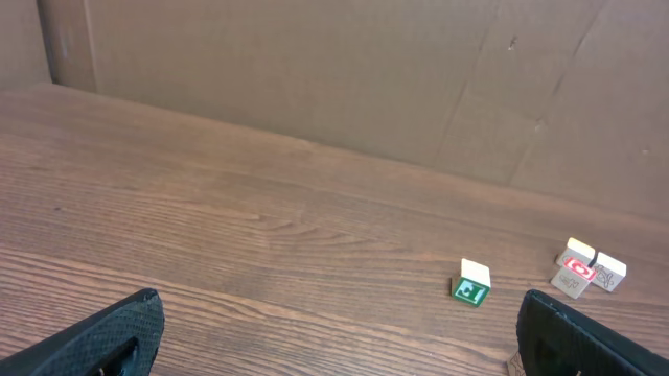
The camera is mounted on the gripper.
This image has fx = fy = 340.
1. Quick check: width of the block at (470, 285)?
0.033m
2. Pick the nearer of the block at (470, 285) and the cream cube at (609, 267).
The block
